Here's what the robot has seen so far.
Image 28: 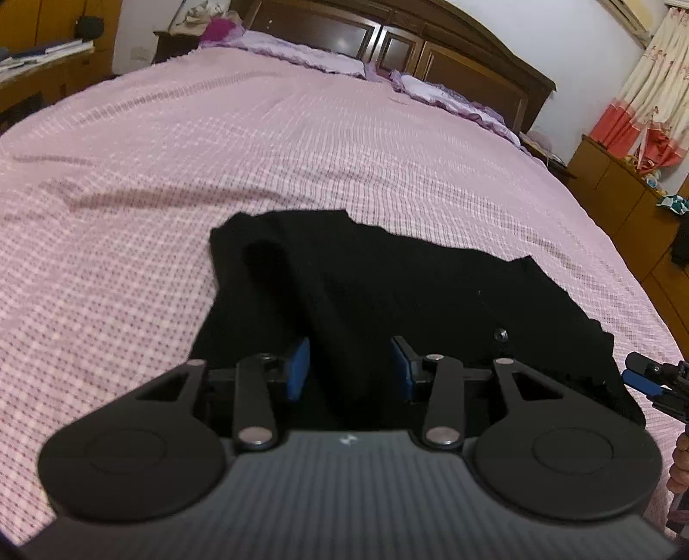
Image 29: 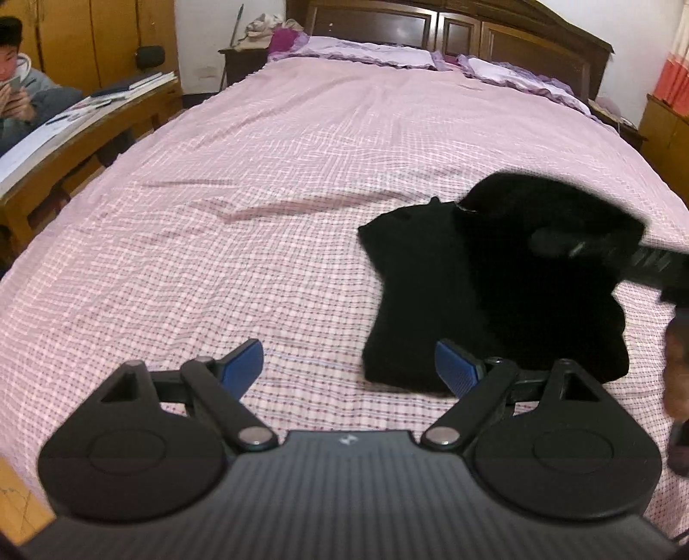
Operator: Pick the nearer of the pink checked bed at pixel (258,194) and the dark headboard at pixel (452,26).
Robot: pink checked bed
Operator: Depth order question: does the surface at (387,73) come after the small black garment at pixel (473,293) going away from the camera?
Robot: yep
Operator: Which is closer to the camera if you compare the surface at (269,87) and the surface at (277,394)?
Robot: surface at (277,394)
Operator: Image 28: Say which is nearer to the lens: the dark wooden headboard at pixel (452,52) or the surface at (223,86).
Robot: surface at (223,86)
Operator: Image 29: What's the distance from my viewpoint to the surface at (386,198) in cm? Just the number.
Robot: 40.7
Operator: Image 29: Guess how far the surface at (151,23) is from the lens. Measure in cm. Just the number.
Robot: 142.9
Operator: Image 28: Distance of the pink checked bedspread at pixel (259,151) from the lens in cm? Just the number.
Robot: 39.5
